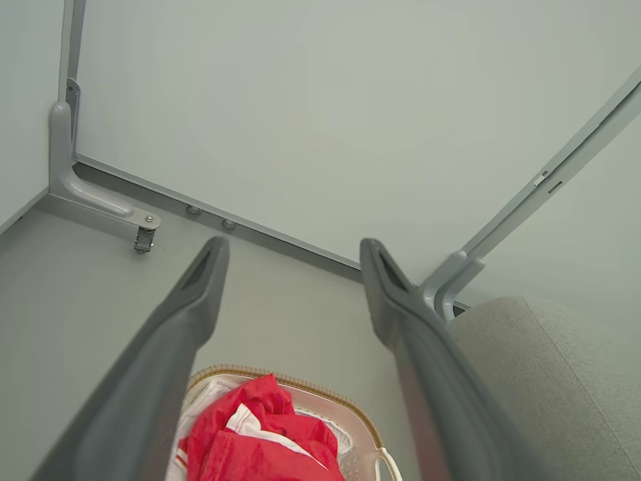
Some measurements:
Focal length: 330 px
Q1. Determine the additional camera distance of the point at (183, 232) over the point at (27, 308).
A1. 320 millimetres

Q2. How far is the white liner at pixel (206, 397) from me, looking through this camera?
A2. 417 millimetres

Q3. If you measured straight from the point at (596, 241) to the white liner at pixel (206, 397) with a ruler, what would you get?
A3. 1073 millimetres

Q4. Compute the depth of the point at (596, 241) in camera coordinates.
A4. 936 millimetres

